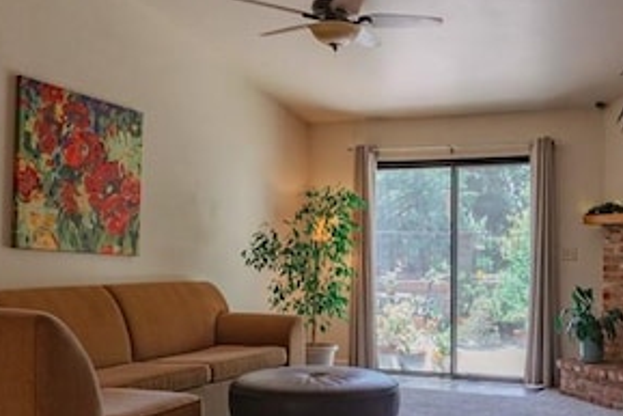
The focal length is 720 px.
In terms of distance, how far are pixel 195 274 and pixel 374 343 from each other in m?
1.85

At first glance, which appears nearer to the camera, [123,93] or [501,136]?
[123,93]

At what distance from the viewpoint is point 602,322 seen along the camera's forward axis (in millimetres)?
5634

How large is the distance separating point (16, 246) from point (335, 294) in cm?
268

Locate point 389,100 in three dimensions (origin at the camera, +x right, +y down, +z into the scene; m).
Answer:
(0.72, -0.96, 6.51)

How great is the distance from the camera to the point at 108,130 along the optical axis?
5.13 m

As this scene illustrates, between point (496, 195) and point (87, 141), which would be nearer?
point (87, 141)

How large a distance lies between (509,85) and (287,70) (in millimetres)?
1853

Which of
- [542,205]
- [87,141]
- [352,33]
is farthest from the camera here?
[542,205]

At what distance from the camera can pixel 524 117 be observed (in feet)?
21.1

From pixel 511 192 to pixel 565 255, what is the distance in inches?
30.8

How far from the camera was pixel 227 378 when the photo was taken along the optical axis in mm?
4597

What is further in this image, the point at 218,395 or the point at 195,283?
the point at 195,283

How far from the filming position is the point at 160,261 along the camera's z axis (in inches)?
221

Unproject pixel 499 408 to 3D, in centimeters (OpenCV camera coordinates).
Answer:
(138, 147, 504)

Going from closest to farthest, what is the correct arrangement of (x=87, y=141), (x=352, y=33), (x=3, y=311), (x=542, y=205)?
1. (x=3, y=311)
2. (x=352, y=33)
3. (x=87, y=141)
4. (x=542, y=205)

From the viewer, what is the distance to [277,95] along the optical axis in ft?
22.6

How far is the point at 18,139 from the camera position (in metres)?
4.51

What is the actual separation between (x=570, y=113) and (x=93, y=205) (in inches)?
157

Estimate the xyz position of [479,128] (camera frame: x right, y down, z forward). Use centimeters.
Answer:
(158, -74, 660)

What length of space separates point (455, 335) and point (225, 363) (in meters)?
2.81

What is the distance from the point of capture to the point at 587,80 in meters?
5.57

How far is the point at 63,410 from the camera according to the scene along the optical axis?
2682 mm
